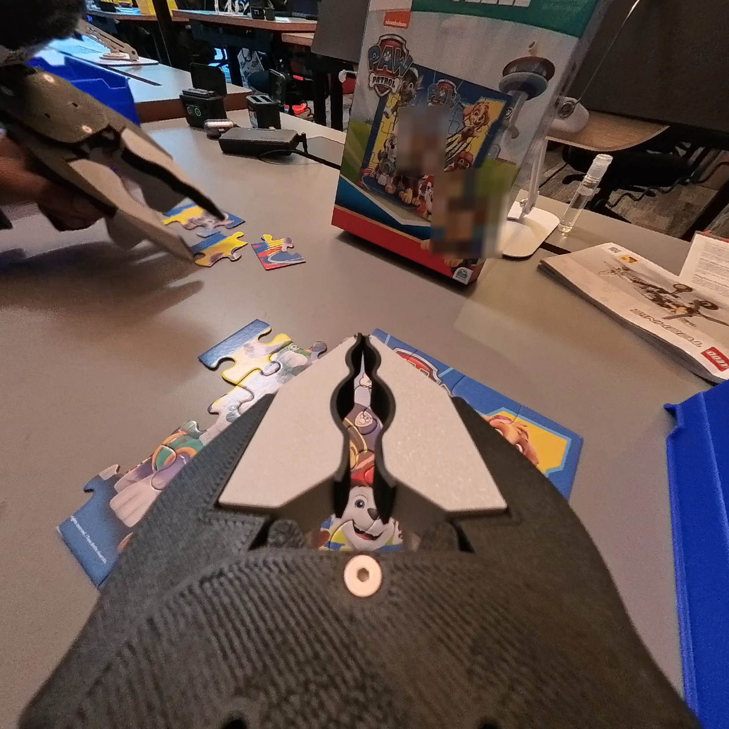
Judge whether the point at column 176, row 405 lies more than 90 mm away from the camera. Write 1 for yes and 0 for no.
1
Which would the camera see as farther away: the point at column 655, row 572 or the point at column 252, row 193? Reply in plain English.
Probably the point at column 252, row 193.
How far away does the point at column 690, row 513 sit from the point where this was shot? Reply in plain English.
Its depth is about 175 mm.
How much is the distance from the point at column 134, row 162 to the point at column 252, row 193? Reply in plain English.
About 176 mm.
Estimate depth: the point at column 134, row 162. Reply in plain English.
Looks like 284 mm.
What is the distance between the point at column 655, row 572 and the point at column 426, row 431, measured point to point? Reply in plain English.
Around 185 mm.
